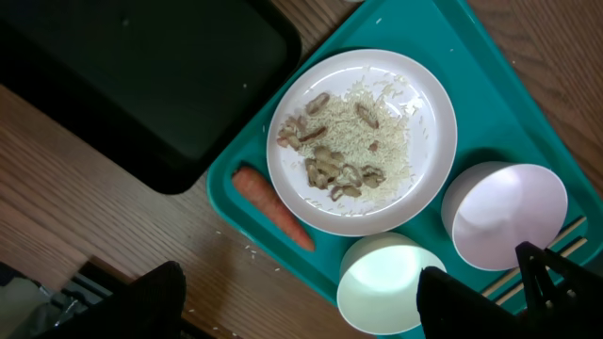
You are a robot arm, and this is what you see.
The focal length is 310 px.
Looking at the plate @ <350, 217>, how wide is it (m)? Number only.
0.19
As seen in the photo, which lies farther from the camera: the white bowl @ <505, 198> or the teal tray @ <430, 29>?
white bowl
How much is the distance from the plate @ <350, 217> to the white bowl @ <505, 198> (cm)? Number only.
18
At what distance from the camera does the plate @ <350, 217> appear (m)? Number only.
0.33
